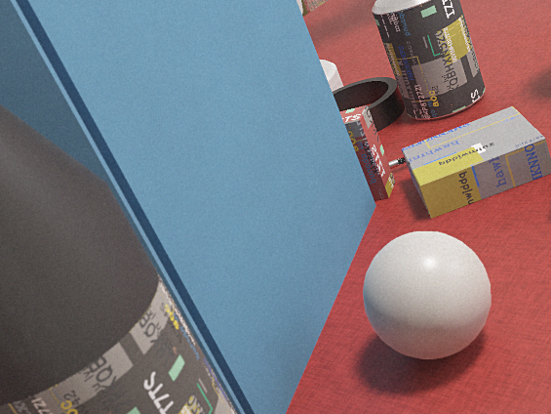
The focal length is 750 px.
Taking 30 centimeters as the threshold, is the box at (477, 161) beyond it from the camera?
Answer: Yes.
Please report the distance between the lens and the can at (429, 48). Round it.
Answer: 63 centimeters.
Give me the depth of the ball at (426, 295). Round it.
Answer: 36 centimeters.
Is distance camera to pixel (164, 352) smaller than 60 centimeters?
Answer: Yes.
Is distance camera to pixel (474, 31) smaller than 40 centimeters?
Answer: No.
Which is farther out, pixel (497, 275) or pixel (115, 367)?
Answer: Pixel (497, 275).
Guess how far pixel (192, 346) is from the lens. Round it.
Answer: 27 centimeters.
